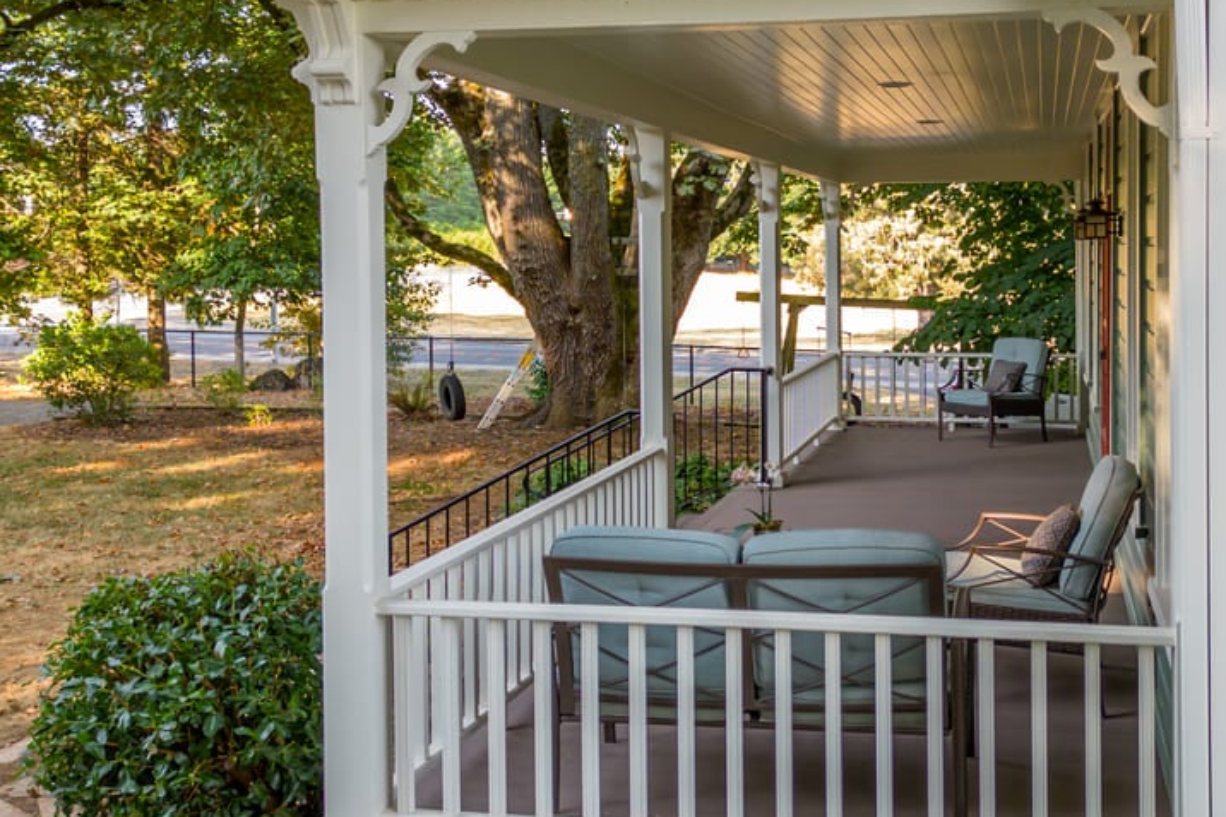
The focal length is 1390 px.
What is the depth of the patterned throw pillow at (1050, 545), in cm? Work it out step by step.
Edges: (1067, 504), (1031, 586)
Real size ≈ 32.5 cm
Size in pixels = √((1067 - 1031)² + (586 - 504)²) = 90 px
Distance from the camera = focal length × real size / size in pixels = 1390 × 32.5 / 90 = 501.9 cm
